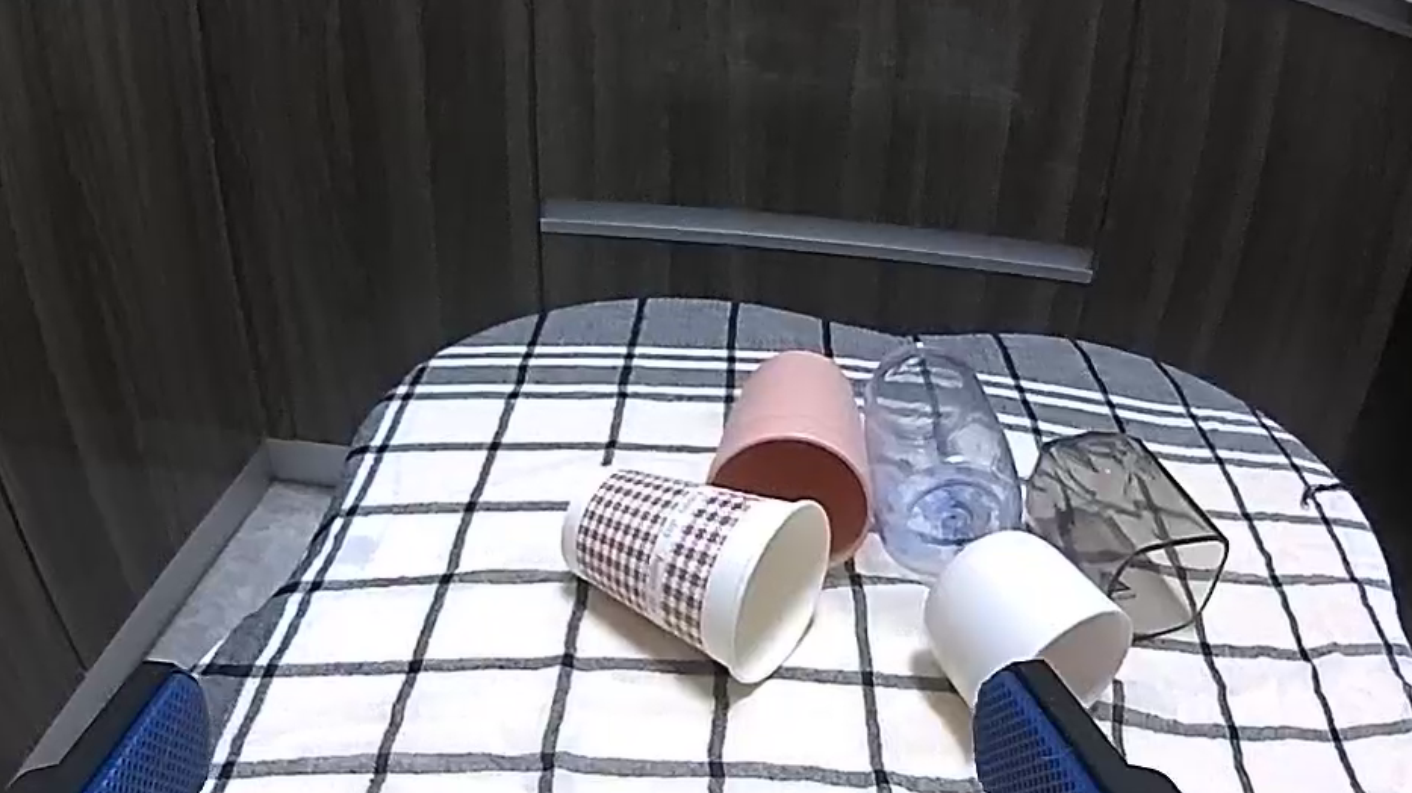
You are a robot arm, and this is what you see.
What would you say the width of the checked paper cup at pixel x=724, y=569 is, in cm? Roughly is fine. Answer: around 6 centimeters
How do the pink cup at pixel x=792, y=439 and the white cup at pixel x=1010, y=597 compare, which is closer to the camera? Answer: the white cup
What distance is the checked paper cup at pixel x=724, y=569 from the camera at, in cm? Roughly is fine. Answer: around 33 centimeters
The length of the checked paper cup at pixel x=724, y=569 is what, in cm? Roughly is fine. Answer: around 11 centimeters
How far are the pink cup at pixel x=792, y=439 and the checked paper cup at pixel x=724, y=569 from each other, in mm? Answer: around 76 millimeters
